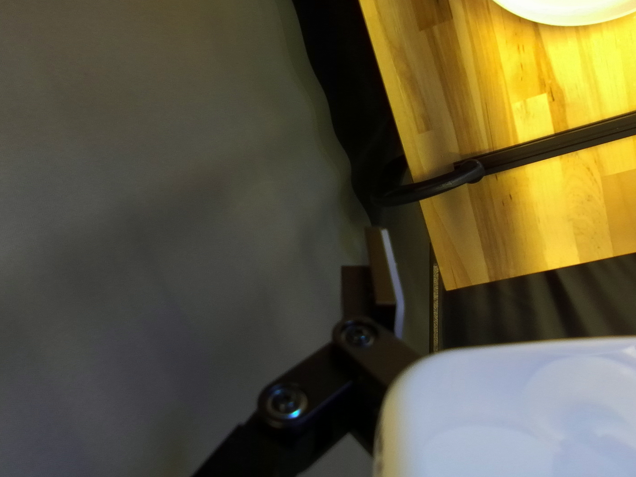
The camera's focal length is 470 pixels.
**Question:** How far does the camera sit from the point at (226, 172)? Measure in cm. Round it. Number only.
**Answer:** 40

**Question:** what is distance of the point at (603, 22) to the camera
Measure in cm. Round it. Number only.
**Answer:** 45

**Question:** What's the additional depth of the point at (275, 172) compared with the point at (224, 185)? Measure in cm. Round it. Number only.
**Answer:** 7

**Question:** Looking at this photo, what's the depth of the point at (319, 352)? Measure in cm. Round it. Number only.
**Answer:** 11

